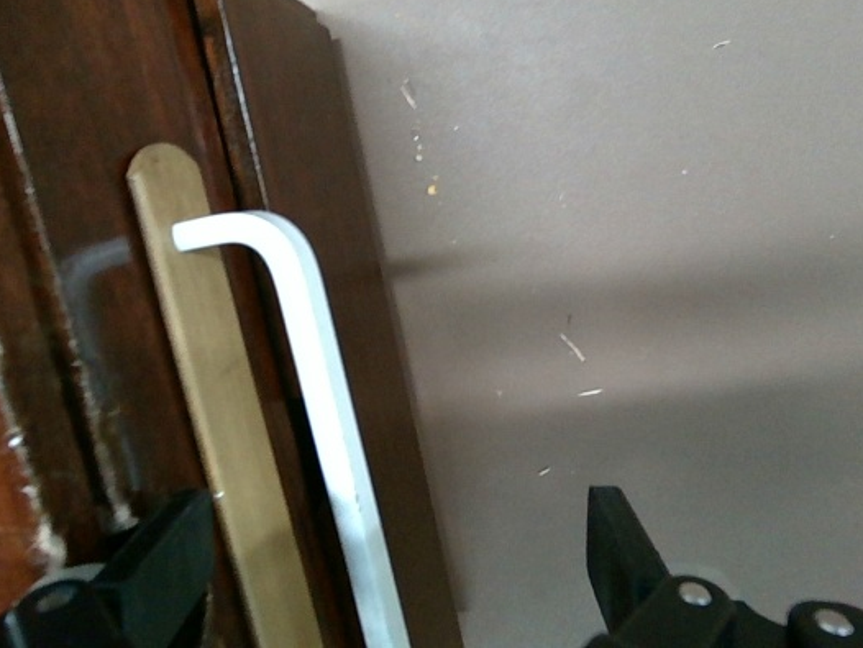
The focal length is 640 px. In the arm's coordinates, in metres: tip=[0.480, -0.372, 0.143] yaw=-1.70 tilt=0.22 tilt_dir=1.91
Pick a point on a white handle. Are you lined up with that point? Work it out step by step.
White handle: pixel (314, 404)
Spot straight below the gripper: (480, 331)
Offset right in the picture ≈ -0.022 m
Offset up in the picture ≈ 0.026 m (measured parallel to the ground, though from here the point appears below the landing spot)
Picture right, in the arm's axes = (cos(yaw), sin(yaw)) = (cos(-1.70), sin(-1.70)) = (-0.129, -0.992)
Picture up, in the arm's axes = (-sin(yaw), cos(yaw)) = (0.992, -0.129)
Move = offset right × picture right + offset up × picture up = -0.022 × (-0.129, -0.992) + 0.026 × (0.992, -0.129) = (0.029, 0.018) m
Target = tip + move = (0.480, -0.372) + (0.029, 0.018) = (0.509, -0.354) m
Distance to move = √(0.029² + 0.018²) = 0.034 m
Lined up (within 0.02 m)? 0.034 ≥ 0.02, so no
